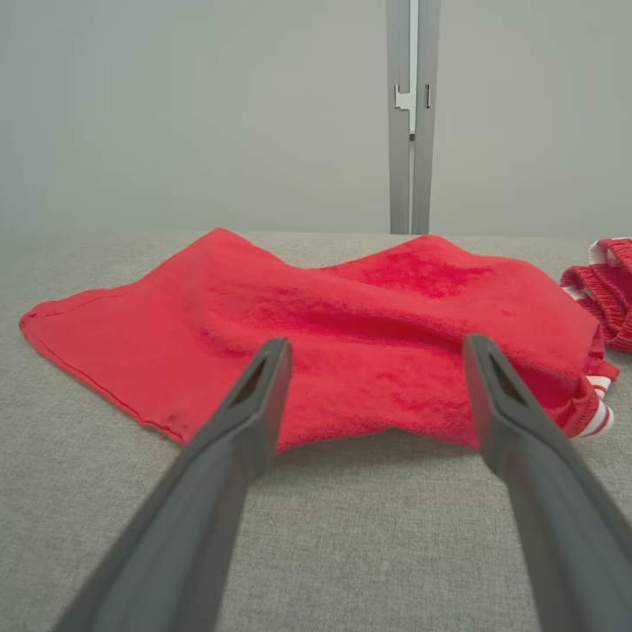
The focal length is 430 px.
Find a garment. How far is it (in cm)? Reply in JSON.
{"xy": [156, 339], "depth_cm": 32.9}
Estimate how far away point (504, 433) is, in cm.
8.1
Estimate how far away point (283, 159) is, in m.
0.79
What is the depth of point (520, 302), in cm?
25.7
